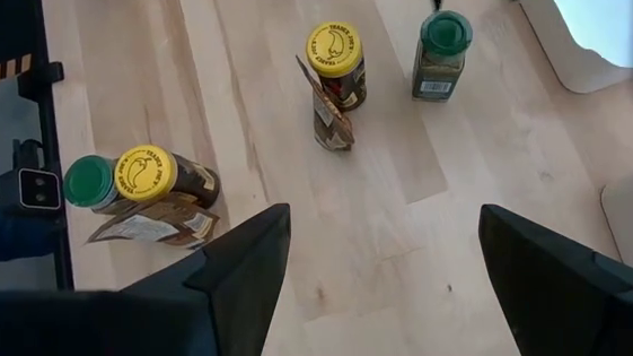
If the two objects switched spots, which would shift right in the camera's view, the yellow-lidded jar at x=334, y=52 or the green-lidded jar at x=445, y=38?
Answer:
The yellow-lidded jar.
Seen from the camera, does reaching the green-lidded jar at x=445, y=38 from its right put the hand between the yellow-lidded jar at x=334, y=52 and the green-lidded jar at x=445, y=38?
Answer:
No.
